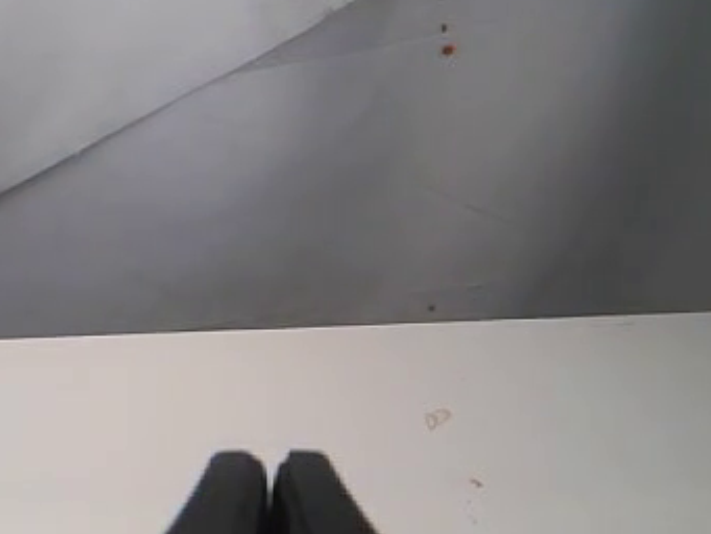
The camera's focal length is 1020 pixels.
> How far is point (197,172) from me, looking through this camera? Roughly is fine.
Roughly 35 in.
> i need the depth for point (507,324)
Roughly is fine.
It's roughly 28 in from the lens.
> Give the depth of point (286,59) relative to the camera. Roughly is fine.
Maybe 33 in.
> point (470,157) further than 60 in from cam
No
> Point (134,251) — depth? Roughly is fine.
36 in from the camera.
